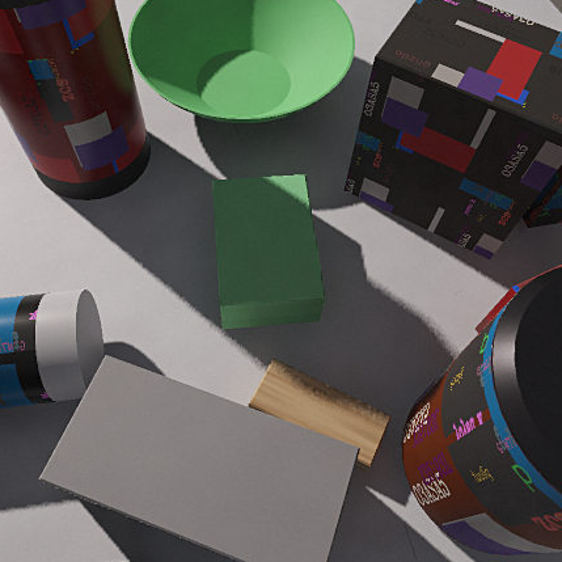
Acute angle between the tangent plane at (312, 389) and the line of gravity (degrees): 90
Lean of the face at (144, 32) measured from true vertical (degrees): 38
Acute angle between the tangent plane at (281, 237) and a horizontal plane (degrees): 0
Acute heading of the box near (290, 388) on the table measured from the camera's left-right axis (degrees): 27
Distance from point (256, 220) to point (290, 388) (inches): 3
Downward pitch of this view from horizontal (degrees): 62
